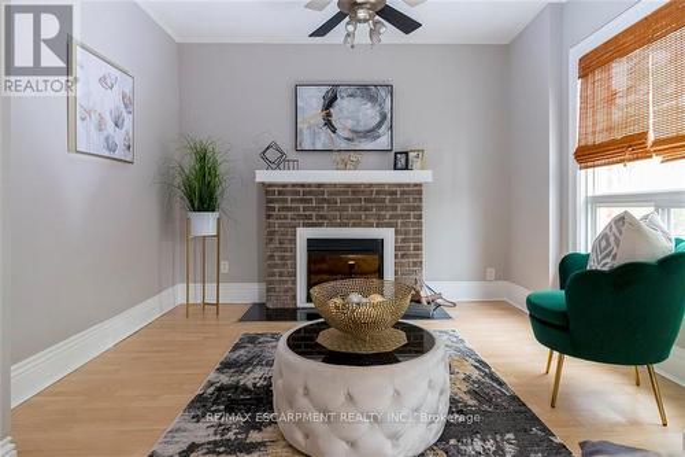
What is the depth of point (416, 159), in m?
3.854
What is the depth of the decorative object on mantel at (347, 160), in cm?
378.4
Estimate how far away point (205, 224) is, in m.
3.389
